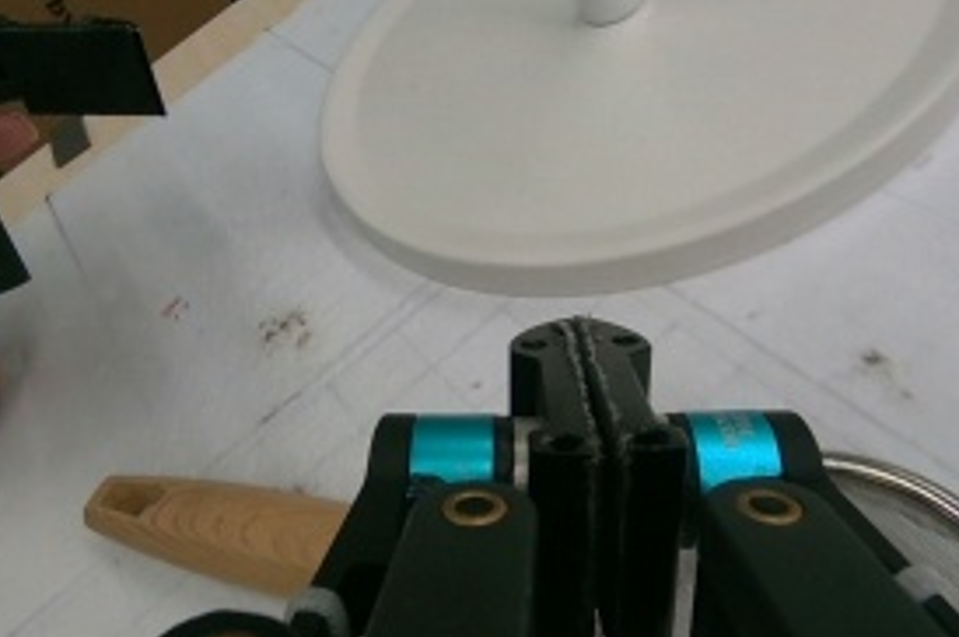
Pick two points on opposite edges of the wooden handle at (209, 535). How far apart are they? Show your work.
Actual size ≈ 2.0 cm
Edges: (202, 573), (220, 484)
Size in the image = sqrt((220 - 202)^2 + (573 - 484)^2) = 91 px
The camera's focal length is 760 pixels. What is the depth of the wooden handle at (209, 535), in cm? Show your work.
Distance from the camera = focal length * actual size / size in the image = 760 * 2.0 / 91 = 16.7 cm
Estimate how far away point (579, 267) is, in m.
0.186
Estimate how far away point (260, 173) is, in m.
0.281
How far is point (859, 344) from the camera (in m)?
0.159
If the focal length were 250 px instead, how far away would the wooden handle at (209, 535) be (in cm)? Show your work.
Distance from the camera = focal length * actual size / size in the image = 250 * 2.0 / 91 = 5.5 cm
